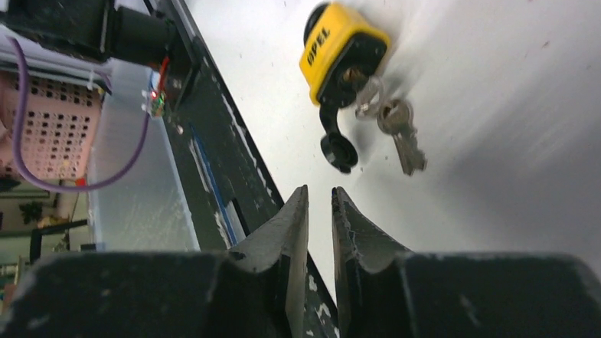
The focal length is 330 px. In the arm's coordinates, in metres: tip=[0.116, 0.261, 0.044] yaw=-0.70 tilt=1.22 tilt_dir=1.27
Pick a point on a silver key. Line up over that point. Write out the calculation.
Silver key: pixel (395, 112)
Where the gripper would land: (371, 195)
Error right in the image ≈ 0.019 m
Error up in the image ≈ 0.041 m
Image right, in the arm's axes = (cos(yaw), sin(yaw)) = (cos(-0.70), sin(-0.70)) = (0.765, -0.644)
Image up, in the arm's axes = (-sin(yaw), cos(yaw)) = (0.644, 0.765)
Move = error right × image right + error up × image up = 0.019 × (0.765, -0.644) + 0.041 × (0.644, 0.765) = (0.041, 0.019) m
New position = tip + move = (0.116, 0.261) + (0.041, 0.019) = (0.157, 0.280) m
Distance to move = √(0.041² + 0.019²) = 0.045 m
Lined up already (within 0.02 m)? 0.045 ≥ 0.02, so no
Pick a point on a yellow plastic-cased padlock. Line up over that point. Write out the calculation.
Yellow plastic-cased padlock: pixel (345, 44)
Where the gripper would land: (371, 195)
Error right in the image ≈ 0.009 m (as if seen from straight overhead; perspective puts the point's pixel left of the landing spot)
Error up in the image ≈ 0.072 m
Image right, in the arm's axes = (cos(yaw), sin(yaw)) = (cos(-0.70), sin(-0.70)) = (0.765, -0.644)
Image up, in the arm's axes = (-sin(yaw), cos(yaw)) = (0.644, 0.765)
Move = error right × image right + error up × image up = 0.009 × (0.765, -0.644) + 0.072 × (0.644, 0.765) = (0.053, 0.049) m
New position = tip + move = (0.116, 0.261) + (0.053, 0.049) = (0.169, 0.310) m
Distance to move = √(0.053² + 0.049²) = 0.072 m
Lined up already (within 0.02 m)? 0.072 ≥ 0.02, so no
